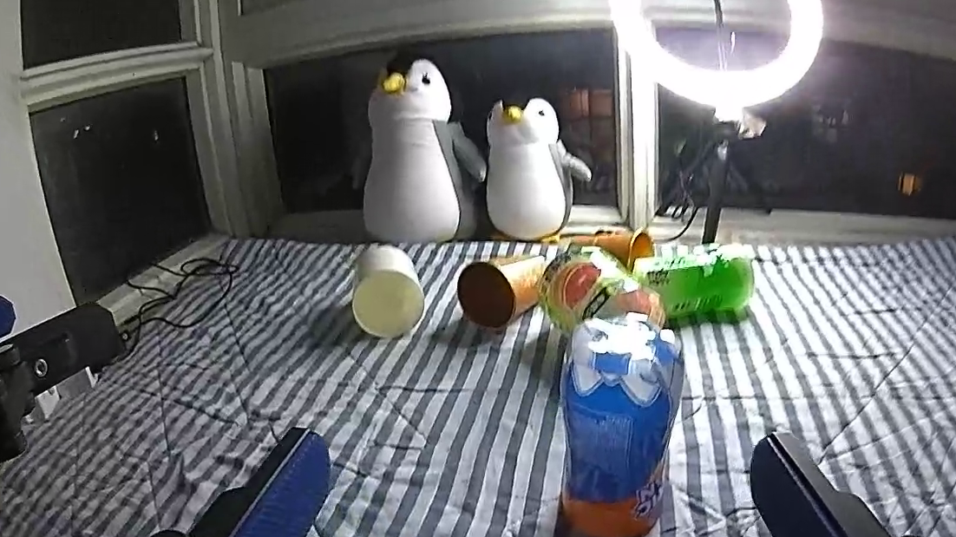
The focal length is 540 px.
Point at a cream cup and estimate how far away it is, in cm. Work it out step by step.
Location: (386, 293)
Edges: (353, 286), (424, 299)
Size in pixels = sqrt((424 - 353)^2 + (299 - 286)^2) = 72 px
Real size: about 7.4 cm
Distance from the camera = focal length * real size / size in pixels = 540 * 7.4 / 72 = 55.5 cm
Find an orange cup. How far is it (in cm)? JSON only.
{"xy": [627, 243], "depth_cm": 56.3}
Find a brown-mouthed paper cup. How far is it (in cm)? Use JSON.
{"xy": [501, 293], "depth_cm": 51.8}
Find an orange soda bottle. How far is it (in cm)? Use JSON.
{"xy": [623, 428], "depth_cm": 25.7}
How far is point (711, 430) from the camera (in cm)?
37.7
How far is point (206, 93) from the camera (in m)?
0.784
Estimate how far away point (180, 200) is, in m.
0.804
